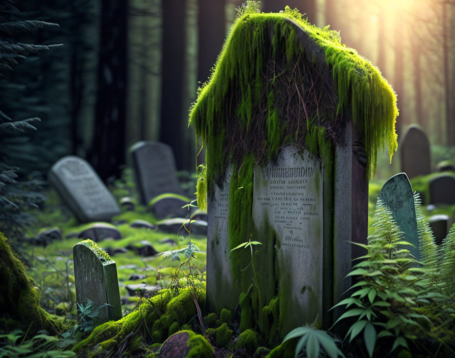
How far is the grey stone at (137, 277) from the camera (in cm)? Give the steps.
Edge pixels: (129, 277), (146, 276)
Physical size ≈ 28.3 cm
Apparent size = √((146 - 129)² + (277 - 276)²) = 17 px
Focal length ≈ 390 px
Distance = focal length · physical size / apparent size = 390 · 28.3 / 17 = 649.2 cm
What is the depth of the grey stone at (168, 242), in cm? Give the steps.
Edge pixels: (159, 241), (176, 243)
Physical size ≈ 36.6 cm
Apparent size = √((176 - 159)² + (243 - 241)²) = 17 px
Distance = focal length · physical size / apparent size = 390 · 36.6 / 17 = 839.6 cm
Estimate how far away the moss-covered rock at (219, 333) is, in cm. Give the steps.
Edge pixels: (206, 333), (232, 333)
Physical size ≈ 26.2 cm
Apparent size = 232 - 206 = 26 px
Distance = focal length · physical size / apparent size = 390 · 26.2 / 26 = 393.0 cm
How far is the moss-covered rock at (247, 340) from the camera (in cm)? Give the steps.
Edge pixels: (254, 331), (246, 351)
Physical size ≈ 20.3 cm
Apparent size = √((254 - 246)² + (351 - 331)²) = 22 px
Distance = focal length · physical size / apparent size = 390 · 20.3 / 22 = 359.9 cm
